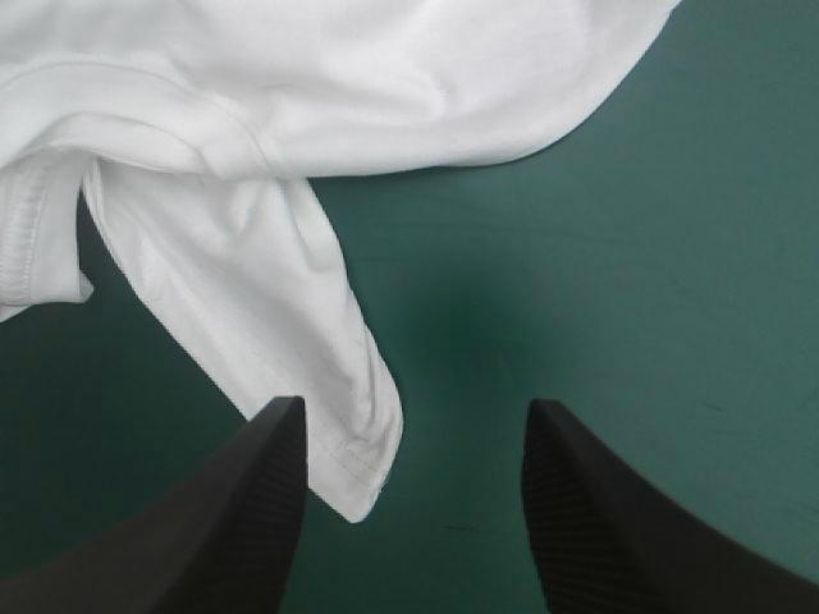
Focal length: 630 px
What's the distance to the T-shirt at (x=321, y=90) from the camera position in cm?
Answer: approximately 24.8 centimetres
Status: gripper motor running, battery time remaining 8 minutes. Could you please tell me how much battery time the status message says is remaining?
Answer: The status message says 8 minutes of battery time remain.
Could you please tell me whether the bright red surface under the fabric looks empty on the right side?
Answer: The surface is actually dark green rather than red, and its right side does look mostly empty.
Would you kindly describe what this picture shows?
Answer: A piece of white fabric that looks like a garment lies on a dark green surface, with two dark gripper fingers reaching in from the bottom.
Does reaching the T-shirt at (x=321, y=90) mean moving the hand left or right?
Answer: left
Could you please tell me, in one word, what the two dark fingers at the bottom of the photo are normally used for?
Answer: Gripping
